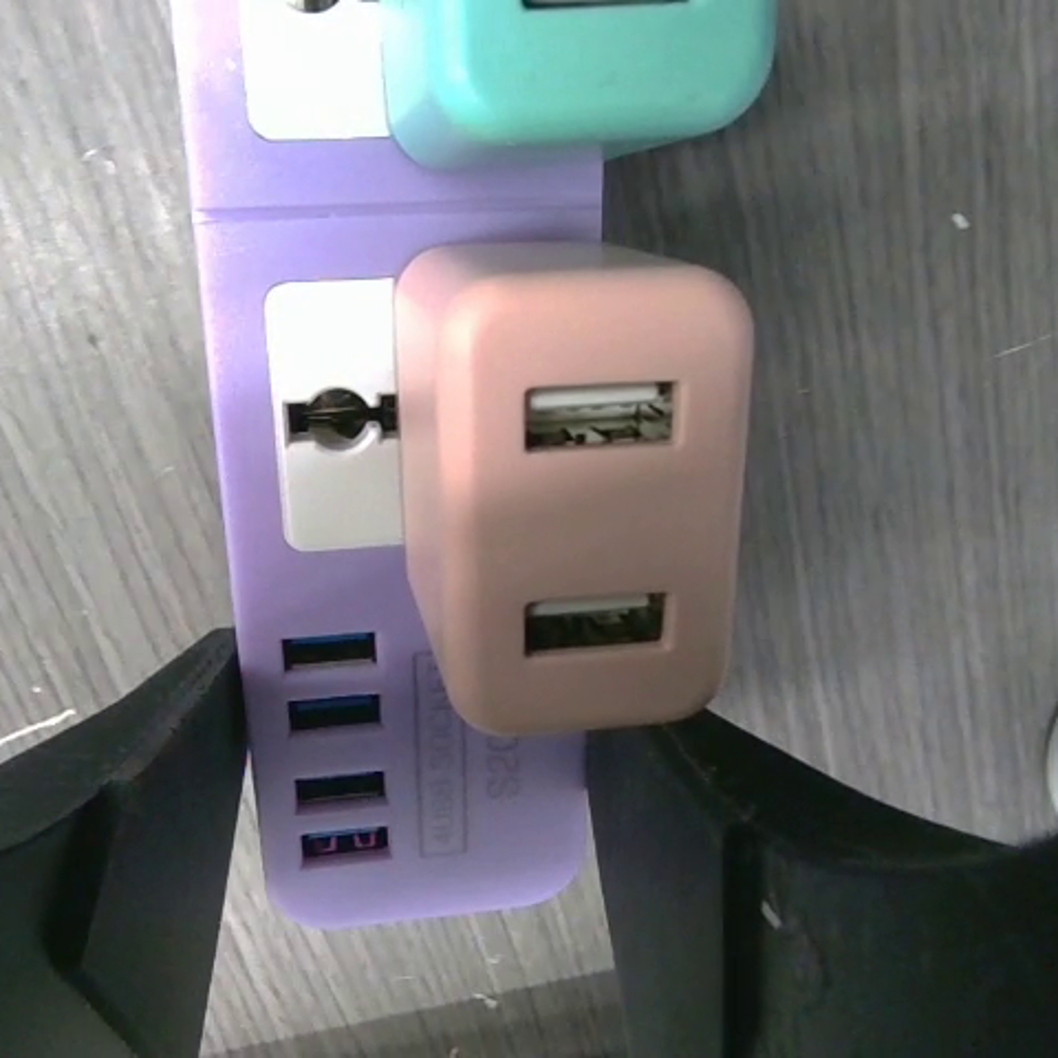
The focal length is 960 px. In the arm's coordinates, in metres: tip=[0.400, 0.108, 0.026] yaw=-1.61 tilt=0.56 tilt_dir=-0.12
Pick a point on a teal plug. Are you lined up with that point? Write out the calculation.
Teal plug: pixel (523, 78)
Going straight down, the gripper lands at: (412, 656)
Error right in the image ≈ 0.006 m
Error up in the image ≈ 0.074 m
Image right, in the arm's axes = (cos(yaw), sin(yaw)) = (cos(-1.61), sin(-1.61)) = (-0.039, -0.999)
Image up, in the arm's axes = (-sin(yaw), cos(yaw)) = (0.999, -0.039)
Move = error right · image right + error up · image up = 0.006 · (-0.039, -0.999) + 0.074 · (0.999, -0.039) = (0.074, -0.009) m
Goal = tip + move = (0.400, 0.108) + (0.074, -0.009) = (0.474, 0.099) m
Distance to move = √(0.074² + (-0.009)²) = 0.075 m
Lined up (within 0.02 m)? 0.075 ≥ 0.02, so no
